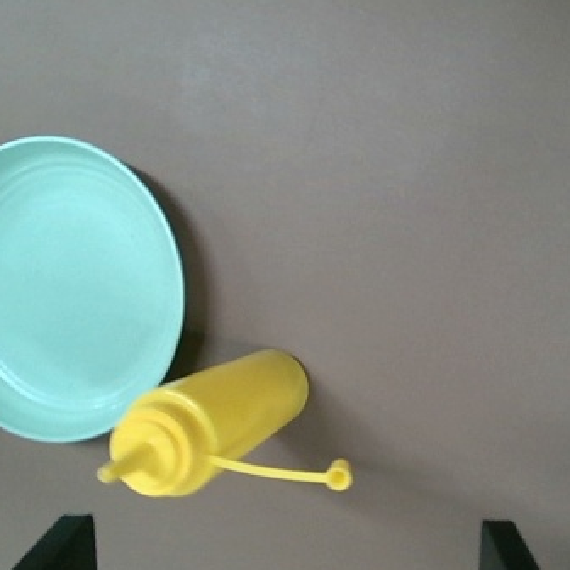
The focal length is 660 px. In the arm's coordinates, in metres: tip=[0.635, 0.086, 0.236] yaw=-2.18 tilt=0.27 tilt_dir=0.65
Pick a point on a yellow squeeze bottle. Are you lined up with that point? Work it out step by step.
Yellow squeeze bottle: at (187, 431)
Spot straight below the gripper: (415, 379)
Error right in the image ≈ -0.075 m
Error up in the image ≈ 0.000 m
Image right, in the arm's axes = (cos(yaw), sin(yaw)) = (cos(-2.18), sin(-2.18)) = (-0.572, -0.820)
Image up, in the arm's axes = (-sin(yaw), cos(yaw)) = (0.820, -0.572)
Move = error right · image right + error up · image up = -0.075 · (-0.572, -0.820) + 0.000 · (0.820, -0.572) = (0.043, 0.061) m
Target = tip + move = (0.635, 0.086) + (0.043, 0.061) = (0.678, 0.147) m
Length of the move = √(0.043² + 0.061²) = 0.075 m
Lined up (within 0.02 m)? 0.075 ≥ 0.02, so no
